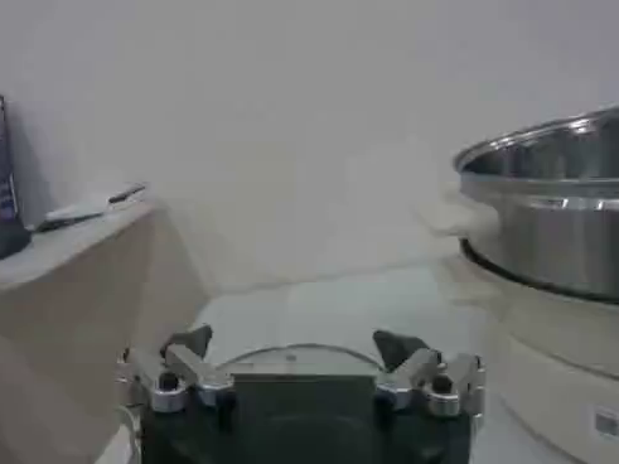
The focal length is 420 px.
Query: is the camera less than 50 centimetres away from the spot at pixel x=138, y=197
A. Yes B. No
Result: B.
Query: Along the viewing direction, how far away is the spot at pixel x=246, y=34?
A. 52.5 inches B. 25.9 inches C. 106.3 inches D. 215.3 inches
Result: B.
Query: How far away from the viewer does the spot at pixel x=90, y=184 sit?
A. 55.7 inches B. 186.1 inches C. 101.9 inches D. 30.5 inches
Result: D.
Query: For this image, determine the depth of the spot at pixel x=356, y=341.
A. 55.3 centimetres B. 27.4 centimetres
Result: A.
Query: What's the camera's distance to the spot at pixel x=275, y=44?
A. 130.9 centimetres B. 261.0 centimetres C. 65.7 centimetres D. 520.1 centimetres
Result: C.
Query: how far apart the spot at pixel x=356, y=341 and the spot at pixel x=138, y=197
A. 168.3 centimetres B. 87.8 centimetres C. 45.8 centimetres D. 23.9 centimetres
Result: C.
